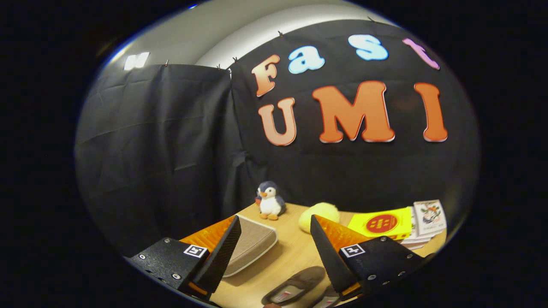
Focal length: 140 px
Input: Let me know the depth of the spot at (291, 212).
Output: 69 cm
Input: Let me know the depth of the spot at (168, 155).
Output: 74 cm
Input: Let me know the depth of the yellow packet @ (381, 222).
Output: 36 cm
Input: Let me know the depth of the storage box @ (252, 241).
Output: 32 cm
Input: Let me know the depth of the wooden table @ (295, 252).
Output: 40 cm
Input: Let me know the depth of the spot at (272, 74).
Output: 86 cm
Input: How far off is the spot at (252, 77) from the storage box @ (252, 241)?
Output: 129 cm
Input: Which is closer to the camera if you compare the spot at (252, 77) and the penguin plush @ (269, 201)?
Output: the penguin plush @ (269, 201)
